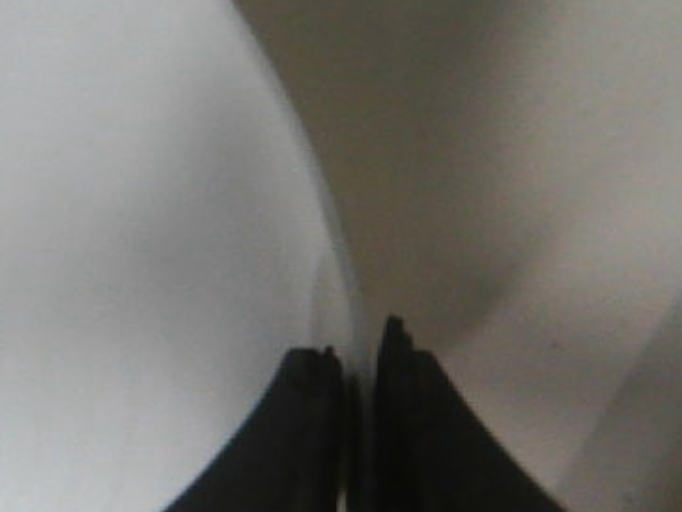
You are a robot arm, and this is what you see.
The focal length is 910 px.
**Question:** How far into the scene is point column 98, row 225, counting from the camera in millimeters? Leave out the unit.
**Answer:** 141

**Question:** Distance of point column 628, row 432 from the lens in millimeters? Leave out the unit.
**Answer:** 129

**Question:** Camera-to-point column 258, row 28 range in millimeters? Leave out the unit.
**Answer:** 129

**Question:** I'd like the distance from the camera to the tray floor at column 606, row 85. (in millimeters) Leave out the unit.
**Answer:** 120

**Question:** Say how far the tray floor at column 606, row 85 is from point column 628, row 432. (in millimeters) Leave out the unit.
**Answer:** 48

